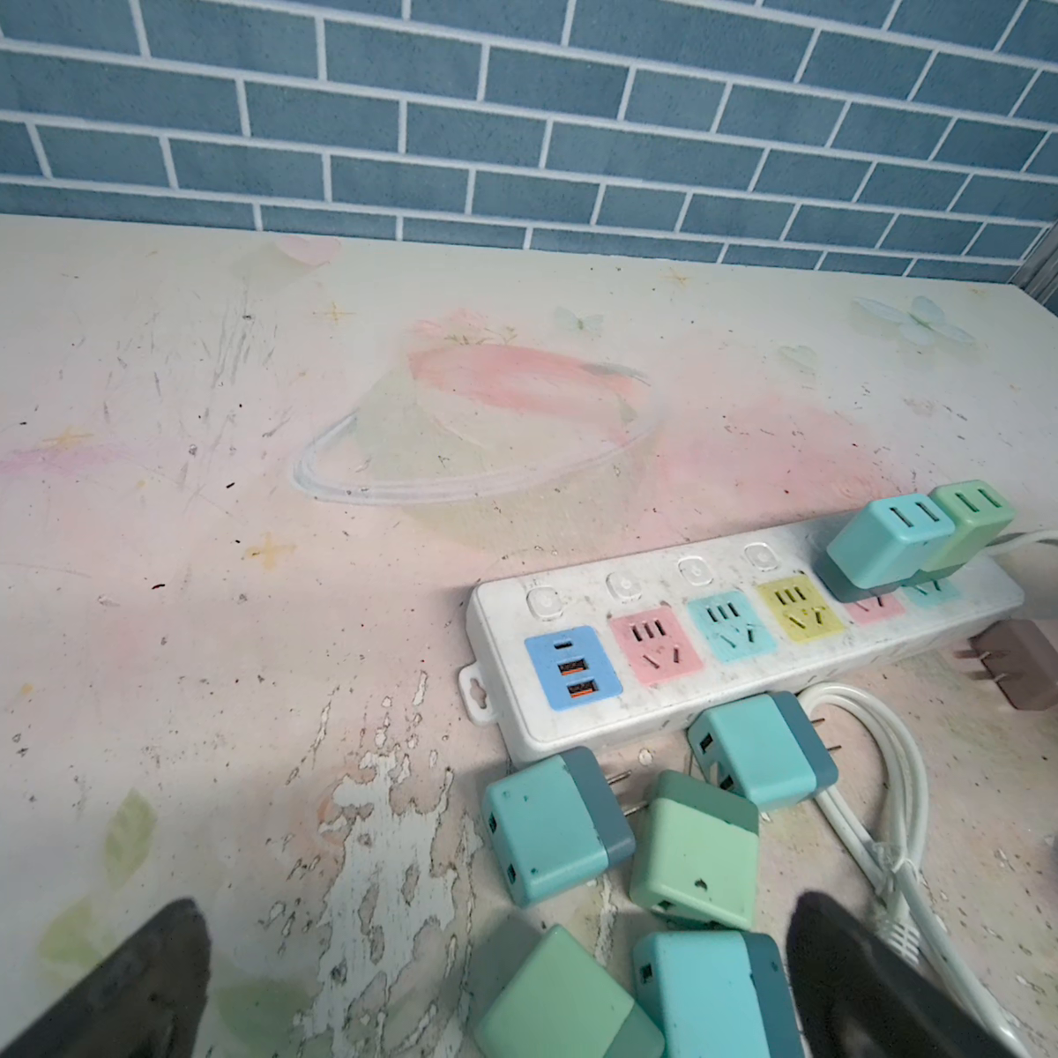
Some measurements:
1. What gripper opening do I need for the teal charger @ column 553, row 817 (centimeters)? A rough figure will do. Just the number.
5
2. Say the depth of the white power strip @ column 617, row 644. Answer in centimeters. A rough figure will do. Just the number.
27
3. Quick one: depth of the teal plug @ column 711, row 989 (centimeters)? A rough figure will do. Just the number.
20
